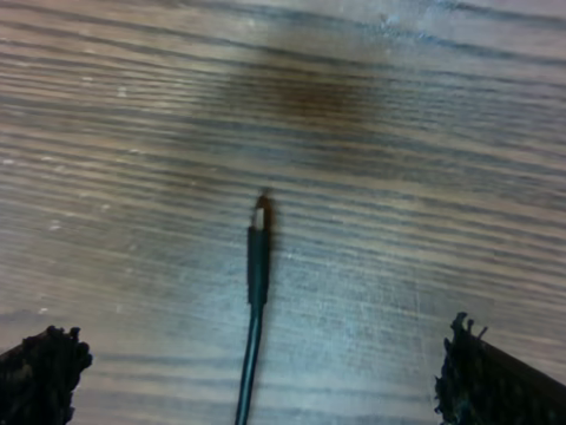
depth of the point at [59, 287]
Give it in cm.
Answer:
15.6 centimetres.
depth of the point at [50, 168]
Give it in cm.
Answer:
13.9 centimetres.
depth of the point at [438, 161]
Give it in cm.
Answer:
12.2 centimetres.
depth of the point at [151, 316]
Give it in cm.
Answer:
15.4 centimetres.
